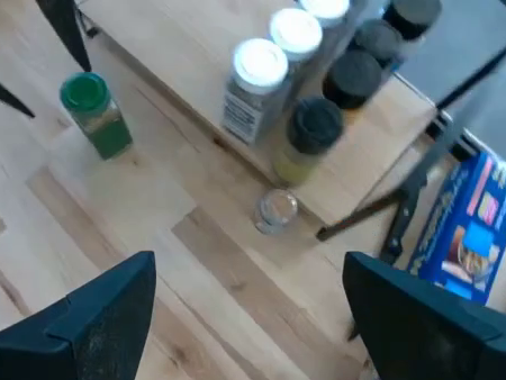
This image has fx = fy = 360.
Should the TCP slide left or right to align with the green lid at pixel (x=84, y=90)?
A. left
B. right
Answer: A
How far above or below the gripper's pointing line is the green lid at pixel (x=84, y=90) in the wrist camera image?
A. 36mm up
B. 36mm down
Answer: A
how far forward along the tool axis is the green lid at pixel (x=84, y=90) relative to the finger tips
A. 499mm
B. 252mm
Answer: B
